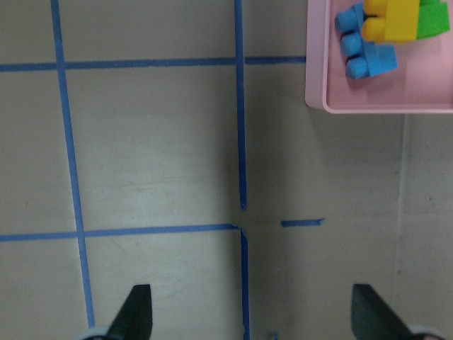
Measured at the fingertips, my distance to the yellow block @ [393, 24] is 38.2 cm.
